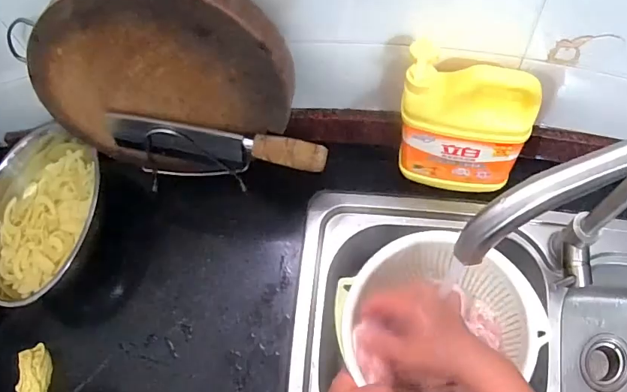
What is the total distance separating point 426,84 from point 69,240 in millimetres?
559

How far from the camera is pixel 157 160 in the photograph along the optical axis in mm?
640

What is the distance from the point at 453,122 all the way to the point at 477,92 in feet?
0.151

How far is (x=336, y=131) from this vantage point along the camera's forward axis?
0.645 m

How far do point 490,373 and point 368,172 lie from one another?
1.177 ft

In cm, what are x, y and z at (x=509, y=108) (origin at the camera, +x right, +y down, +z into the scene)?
(19.7, -9.7, 44.3)

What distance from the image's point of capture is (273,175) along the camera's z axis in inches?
26.20

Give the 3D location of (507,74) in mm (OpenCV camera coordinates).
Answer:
(189, -130, 430)

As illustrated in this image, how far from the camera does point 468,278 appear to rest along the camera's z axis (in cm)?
51.2

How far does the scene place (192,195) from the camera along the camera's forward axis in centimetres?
67.4

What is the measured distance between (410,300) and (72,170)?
0.585 metres

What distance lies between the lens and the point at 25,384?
575 millimetres

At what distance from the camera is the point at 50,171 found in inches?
27.45

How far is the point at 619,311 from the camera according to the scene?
66.6 cm

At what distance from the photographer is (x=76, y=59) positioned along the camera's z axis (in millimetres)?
454

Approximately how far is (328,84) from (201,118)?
0.543 feet

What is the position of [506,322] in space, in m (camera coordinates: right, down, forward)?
(0.217, 0.140, 0.473)
